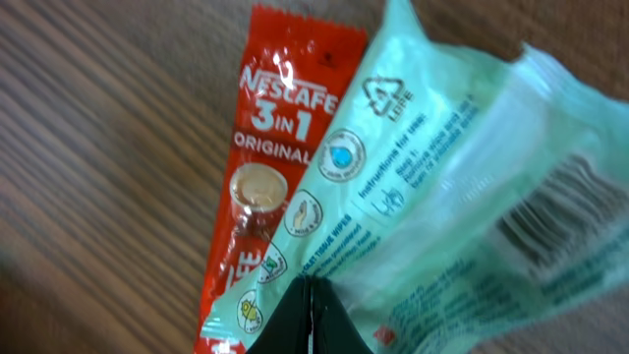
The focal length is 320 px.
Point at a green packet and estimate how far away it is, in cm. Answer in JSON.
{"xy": [457, 215], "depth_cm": 8.9}
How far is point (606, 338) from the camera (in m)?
0.102
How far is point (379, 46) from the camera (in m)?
0.087
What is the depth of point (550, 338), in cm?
10.6
